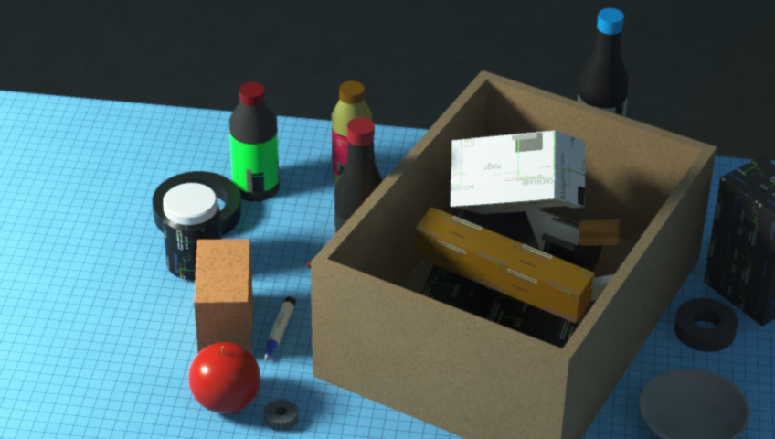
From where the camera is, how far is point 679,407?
2.053m

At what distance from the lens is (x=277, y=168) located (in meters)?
2.313

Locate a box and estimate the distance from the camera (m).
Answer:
(504,264), 2.034 m

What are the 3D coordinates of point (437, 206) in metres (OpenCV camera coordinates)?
(0.059, -0.016, 2.226)

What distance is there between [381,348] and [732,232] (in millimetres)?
438

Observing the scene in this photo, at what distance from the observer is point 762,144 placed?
3440 mm

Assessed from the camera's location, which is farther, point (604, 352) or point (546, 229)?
point (546, 229)

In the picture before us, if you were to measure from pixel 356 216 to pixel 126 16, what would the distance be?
1814mm

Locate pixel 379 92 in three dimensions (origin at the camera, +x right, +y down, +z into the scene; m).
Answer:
(-0.015, -0.240, 3.550)

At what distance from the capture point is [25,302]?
7.140 ft

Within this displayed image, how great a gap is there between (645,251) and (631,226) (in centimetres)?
25.5

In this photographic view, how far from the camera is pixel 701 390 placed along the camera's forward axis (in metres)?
2.059

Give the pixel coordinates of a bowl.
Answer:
(694, 405)

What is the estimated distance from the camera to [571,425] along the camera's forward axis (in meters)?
1.964

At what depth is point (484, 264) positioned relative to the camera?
2.050 metres

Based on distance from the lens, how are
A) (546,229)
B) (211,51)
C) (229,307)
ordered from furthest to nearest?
(211,51) > (546,229) > (229,307)

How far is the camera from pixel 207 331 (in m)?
2.077

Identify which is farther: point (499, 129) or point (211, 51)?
point (211, 51)

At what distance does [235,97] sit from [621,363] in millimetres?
1608
